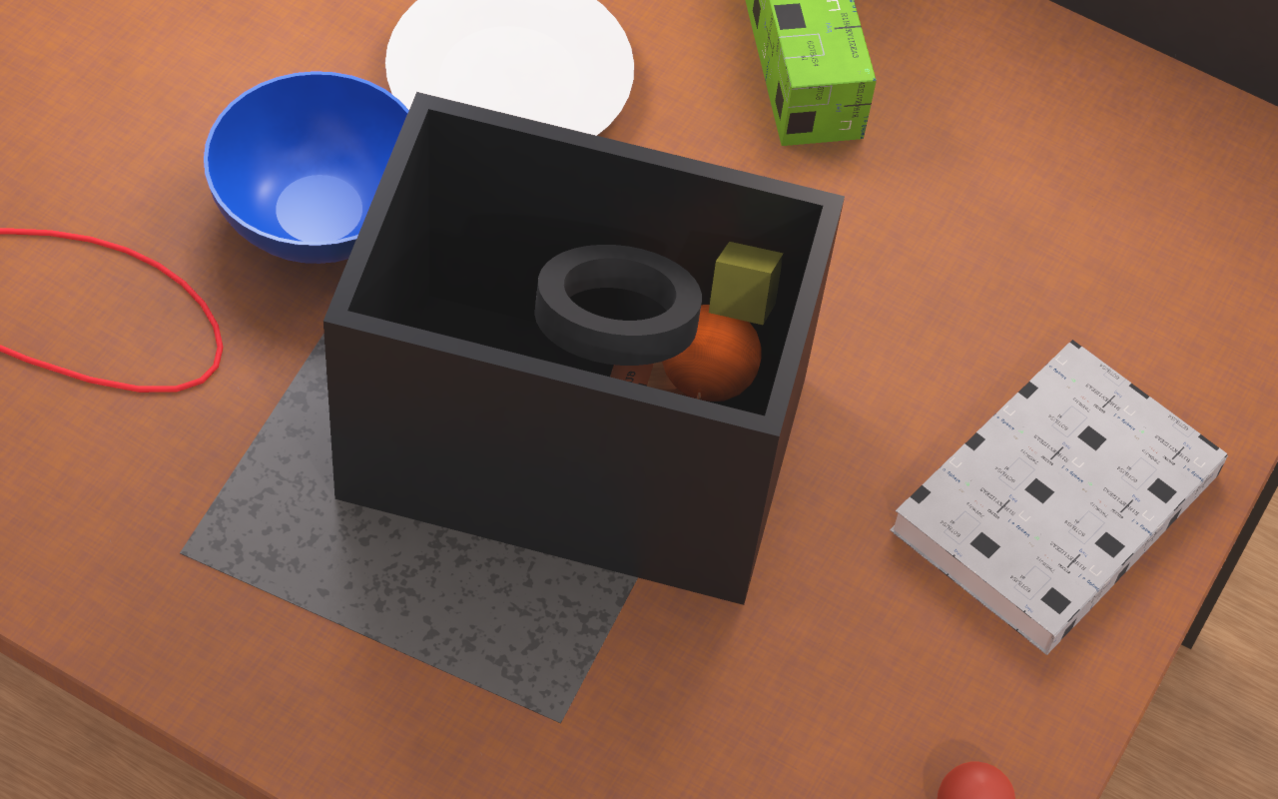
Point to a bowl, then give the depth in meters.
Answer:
(303,162), 1.951 meters

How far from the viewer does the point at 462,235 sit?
5.977 ft

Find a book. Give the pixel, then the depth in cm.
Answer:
(1058, 495), 180.5 cm

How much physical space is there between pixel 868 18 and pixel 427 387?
2.056ft

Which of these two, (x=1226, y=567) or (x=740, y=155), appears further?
(x=1226, y=567)

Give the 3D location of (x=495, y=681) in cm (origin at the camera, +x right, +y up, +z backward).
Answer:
(-9.8, -19.3, -172.5)

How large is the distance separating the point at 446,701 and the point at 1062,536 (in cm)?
44.9

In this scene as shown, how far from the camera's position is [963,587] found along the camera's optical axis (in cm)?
179.0

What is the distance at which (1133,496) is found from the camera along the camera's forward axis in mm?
1809

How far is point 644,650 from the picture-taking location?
5.730 ft

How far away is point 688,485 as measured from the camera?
5.451 ft

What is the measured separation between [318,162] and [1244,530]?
1054 mm

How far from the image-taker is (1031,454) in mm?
1823

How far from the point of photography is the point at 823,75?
1.95m

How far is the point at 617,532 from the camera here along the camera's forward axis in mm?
1734

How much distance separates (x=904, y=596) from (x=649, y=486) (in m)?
0.23

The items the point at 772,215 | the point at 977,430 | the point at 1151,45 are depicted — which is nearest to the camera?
the point at 772,215

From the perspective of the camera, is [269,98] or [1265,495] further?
[1265,495]

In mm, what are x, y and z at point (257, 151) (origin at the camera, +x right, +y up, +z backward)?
(-292, 190, -1934)
